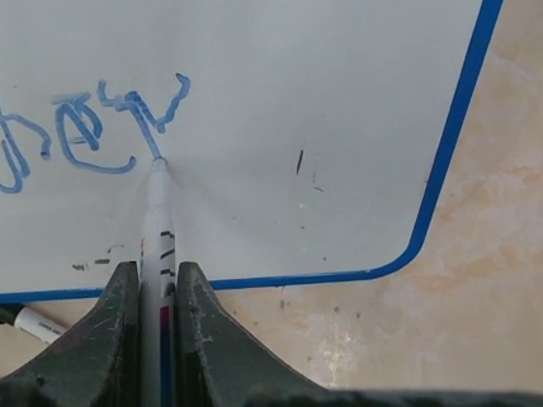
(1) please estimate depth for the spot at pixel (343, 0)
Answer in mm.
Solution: around 160 millimetres
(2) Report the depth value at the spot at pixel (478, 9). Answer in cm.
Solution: around 17.0 centimetres
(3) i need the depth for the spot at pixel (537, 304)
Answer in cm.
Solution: around 27.4 centimetres
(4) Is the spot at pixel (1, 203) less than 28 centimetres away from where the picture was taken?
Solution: yes
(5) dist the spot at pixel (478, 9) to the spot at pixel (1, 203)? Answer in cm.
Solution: around 16.8 centimetres
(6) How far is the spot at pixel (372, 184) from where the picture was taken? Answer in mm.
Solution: around 207 millimetres
